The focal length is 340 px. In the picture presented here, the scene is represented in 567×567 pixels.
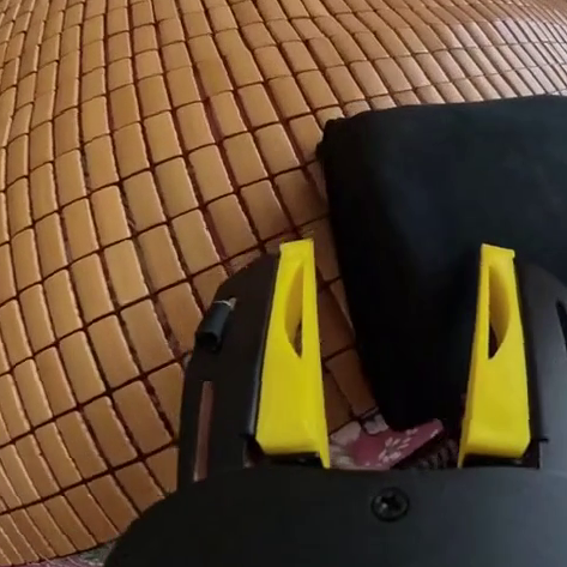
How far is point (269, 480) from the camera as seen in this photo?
0.057 metres

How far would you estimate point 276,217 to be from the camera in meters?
0.241

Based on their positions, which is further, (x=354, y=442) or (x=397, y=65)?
(x=397, y=65)

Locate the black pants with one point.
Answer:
[470,192]

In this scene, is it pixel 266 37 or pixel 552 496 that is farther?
pixel 266 37

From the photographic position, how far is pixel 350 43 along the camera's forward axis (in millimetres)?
279

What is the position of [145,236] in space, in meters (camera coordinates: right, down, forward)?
(-0.099, -0.030, 0.237)

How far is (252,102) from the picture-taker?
25.9 cm

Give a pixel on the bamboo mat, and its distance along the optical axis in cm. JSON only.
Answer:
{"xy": [124, 72], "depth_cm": 26.5}

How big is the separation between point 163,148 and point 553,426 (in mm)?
282

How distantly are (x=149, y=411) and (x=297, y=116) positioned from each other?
9.54 inches

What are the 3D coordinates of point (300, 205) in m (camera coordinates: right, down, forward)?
(0.011, -0.056, 0.242)

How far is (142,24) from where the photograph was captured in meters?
0.280

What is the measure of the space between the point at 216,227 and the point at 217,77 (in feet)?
0.454

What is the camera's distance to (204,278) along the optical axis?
0.232m

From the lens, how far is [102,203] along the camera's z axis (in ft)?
0.787

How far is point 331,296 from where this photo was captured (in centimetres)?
23.0

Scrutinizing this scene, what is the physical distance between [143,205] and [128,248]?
0.032 m

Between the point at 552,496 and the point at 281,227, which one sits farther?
the point at 281,227
